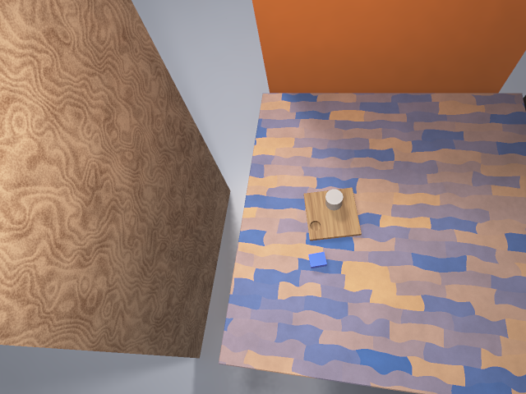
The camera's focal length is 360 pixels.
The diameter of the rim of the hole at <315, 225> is 1.0 inches.
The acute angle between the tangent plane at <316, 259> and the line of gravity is 90°.
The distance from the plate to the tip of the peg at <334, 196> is 1.4 inches.
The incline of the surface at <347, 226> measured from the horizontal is 0°.
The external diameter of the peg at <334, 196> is 1.6 inches.
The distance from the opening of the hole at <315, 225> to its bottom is 0.4 inches.
